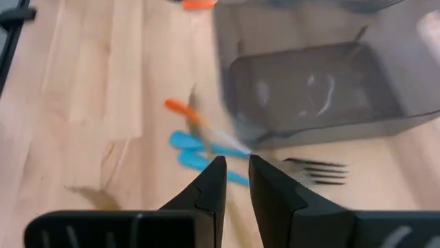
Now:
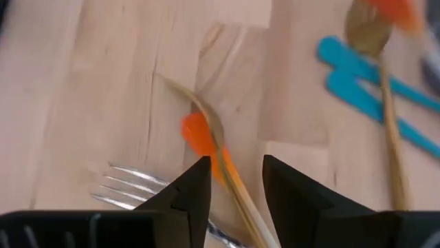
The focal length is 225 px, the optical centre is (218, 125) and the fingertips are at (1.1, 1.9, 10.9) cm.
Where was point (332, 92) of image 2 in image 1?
[183, 164]
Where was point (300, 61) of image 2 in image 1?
[162, 150]
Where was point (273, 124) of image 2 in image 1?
[151, 194]
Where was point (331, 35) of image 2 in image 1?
[178, 129]
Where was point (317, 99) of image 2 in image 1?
[175, 171]
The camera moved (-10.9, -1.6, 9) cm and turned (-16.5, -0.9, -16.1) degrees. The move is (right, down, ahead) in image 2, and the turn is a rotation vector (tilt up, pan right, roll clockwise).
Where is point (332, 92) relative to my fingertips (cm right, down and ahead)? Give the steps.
Match in image 1: (183, 164)
Lens distortion: small
With the camera's turn undone = (183, 164) rotated by (16.5, 0.9, 16.1) degrees = (186, 89)
Disparity in x = 186 - 332 = -146 px
Pixels from centre = 186 - 218 = -32 px
Depth = (focal length × move right - pixels from centre × move ahead) / disparity = (225 × (-10.9) - (-32) × 9) / (-146) = (-2452.5 - (-288)) / (-146) = -2164.5 / (-146) = 14.8 cm
Right of the camera = (x - centre x) × depth / focal length = (332 - 218) × 14.8 / 225 = 7.5 cm
Down from the camera = (y - centre y) × depth / focal length = (92 - 125) × 14.8 / 225 = -2.2 cm
Offset = (right, down, depth) - fingertips = (7.5, -2.2, 14.8) - (1.1, 1.9, 10.9) = (6.4, -4.1, 3.9) cm
Between the fingers? no
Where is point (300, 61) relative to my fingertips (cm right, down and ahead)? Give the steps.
Match in image 1: (162, 150)
Lens distortion: small
With the camera's turn undone = (162, 150) rotated by (16.5, 0.9, 16.1) degrees = (169, 69)
Disparity in x = 169 - 300 = -131 px
Pixels from centre = 169 - 218 = -49 px
Depth = (focal length × move right - pixels from centre × move ahead) / disparity = (225 × (-10.9) - (-49) × 9) / (-131) = (-2452.5 - (-441)) / (-131) = -2011.5 / (-131) = 15.4 cm
Right of the camera = (x - centre x) × depth / focal length = (300 - 218) × 15.4 / 225 = 5.6 cm
Down from the camera = (y - centre y) × depth / focal length = (61 - 125) × 15.4 / 225 = -4.4 cm
Offset = (right, down, depth) - fingertips = (5.6, -4.4, 15.4) - (1.1, 1.9, 10.9) = (4.5, -6.3, 4.5) cm
Between the fingers? no
